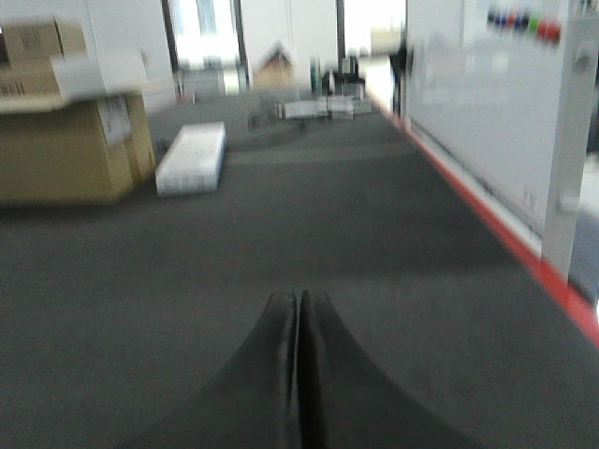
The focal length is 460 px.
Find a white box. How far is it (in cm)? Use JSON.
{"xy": [190, 177], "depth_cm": 109.6}
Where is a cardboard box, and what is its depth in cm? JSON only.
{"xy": [44, 39], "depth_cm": 99.2}
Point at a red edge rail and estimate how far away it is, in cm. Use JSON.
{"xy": [564, 295], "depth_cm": 57.6}
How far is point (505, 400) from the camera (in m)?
0.426
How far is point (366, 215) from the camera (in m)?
0.877
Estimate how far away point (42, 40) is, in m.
0.993
